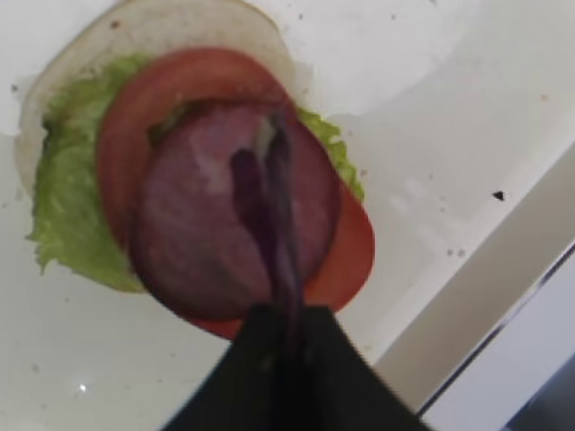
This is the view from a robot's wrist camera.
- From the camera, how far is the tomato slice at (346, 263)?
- 189 millimeters.
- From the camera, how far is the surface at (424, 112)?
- 211 millimeters.
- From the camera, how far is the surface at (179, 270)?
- 172 millimeters.
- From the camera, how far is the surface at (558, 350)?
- 262 millimeters.
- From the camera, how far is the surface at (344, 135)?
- 208 millimeters.
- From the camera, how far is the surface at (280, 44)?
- 181 millimeters.
